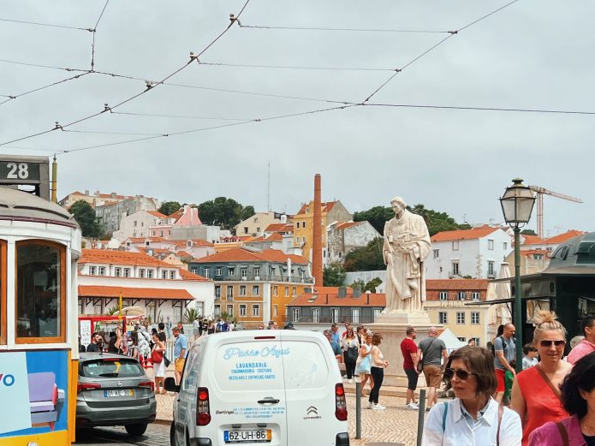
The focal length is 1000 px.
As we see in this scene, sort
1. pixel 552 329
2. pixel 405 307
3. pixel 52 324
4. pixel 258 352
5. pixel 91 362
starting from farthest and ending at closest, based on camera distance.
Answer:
pixel 405 307 > pixel 91 362 > pixel 258 352 > pixel 52 324 > pixel 552 329

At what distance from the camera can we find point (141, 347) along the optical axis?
34.4 metres

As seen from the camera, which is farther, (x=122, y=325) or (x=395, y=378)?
(x=122, y=325)

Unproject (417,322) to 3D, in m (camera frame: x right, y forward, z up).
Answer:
(3.19, 27.17, -2.67)

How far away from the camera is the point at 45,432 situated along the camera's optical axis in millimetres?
9325

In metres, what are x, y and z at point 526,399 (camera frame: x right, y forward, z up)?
(1.25, 5.60, -0.97)

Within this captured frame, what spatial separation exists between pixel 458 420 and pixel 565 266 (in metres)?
18.9

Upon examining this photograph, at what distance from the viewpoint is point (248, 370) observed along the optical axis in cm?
1131

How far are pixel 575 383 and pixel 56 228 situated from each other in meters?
6.85

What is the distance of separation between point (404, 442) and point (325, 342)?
472cm

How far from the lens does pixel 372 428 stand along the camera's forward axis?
17564 mm

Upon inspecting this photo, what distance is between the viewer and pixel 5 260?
9.34m

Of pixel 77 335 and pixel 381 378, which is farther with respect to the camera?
pixel 381 378

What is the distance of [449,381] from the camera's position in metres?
5.04

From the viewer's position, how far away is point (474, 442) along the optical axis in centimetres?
488

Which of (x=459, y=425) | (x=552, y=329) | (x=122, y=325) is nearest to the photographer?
(x=459, y=425)

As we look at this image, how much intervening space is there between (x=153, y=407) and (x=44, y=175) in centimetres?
704

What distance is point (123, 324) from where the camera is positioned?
136 feet

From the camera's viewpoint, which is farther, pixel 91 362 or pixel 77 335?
pixel 91 362

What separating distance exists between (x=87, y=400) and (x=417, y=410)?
7424 mm

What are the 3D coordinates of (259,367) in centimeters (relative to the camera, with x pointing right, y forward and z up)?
(-43, 1134, -164)

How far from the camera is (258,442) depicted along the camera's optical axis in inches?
437

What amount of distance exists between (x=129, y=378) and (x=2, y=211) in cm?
844
